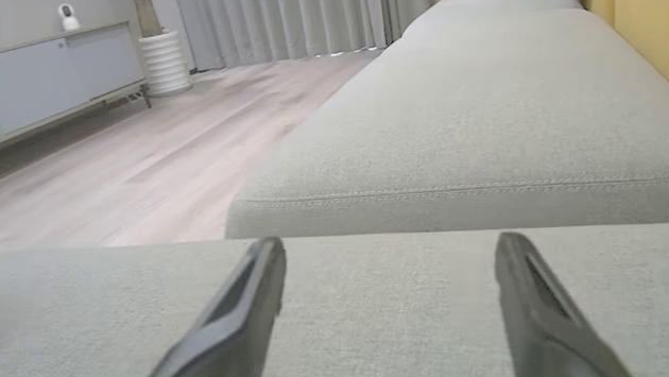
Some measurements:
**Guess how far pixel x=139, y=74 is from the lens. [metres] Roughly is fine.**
3.13 m

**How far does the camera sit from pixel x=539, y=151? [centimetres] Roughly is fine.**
51 cm

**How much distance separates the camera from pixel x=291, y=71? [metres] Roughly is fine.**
3.47 m

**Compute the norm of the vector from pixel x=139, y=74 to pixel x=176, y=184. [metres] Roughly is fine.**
1.60 m

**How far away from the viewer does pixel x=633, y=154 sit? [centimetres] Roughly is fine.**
48 cm

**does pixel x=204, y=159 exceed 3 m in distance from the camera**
no

